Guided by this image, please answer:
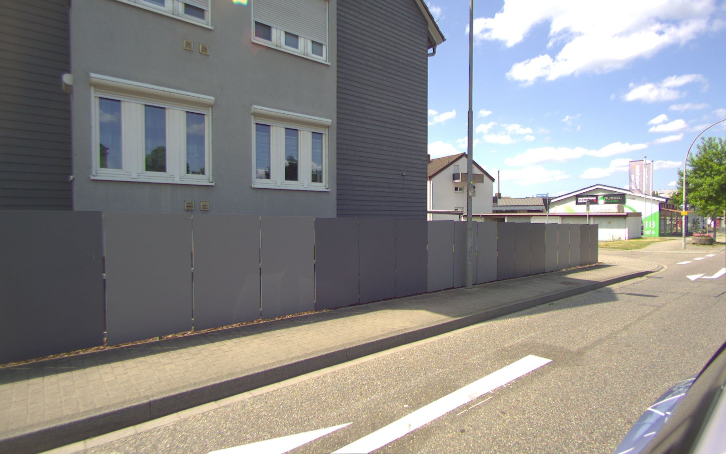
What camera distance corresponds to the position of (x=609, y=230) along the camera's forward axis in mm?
34131

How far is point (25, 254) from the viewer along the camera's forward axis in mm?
3646

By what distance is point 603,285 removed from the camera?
381 inches

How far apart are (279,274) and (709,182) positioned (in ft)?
124

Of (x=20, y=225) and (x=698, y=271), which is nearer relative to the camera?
(x=20, y=225)

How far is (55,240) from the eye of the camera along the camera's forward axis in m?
3.79

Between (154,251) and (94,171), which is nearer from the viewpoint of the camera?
(154,251)

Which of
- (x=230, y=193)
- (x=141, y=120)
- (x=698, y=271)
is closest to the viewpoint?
(x=141, y=120)

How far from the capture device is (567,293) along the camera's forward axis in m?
8.22

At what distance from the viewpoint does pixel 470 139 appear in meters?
8.18

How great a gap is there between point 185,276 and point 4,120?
4.22m

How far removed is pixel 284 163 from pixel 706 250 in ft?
82.1

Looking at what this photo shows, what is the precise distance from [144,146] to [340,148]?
4.73 meters

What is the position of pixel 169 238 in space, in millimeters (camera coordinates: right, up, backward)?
(-2242, -187, -4463)

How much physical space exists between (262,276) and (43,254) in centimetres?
235

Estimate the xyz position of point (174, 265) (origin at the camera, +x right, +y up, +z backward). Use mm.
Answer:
(-2197, -496, -4500)

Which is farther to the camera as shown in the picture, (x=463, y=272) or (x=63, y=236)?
(x=463, y=272)

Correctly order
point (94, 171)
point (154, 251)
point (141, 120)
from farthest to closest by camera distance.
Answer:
point (141, 120)
point (94, 171)
point (154, 251)

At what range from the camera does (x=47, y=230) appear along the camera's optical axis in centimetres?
375

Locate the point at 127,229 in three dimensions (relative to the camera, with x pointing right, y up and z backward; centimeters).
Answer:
(-258, -8, -419)

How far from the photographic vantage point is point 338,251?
607 cm

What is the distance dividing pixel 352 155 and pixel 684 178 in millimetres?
34987

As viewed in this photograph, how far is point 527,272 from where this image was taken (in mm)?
10270
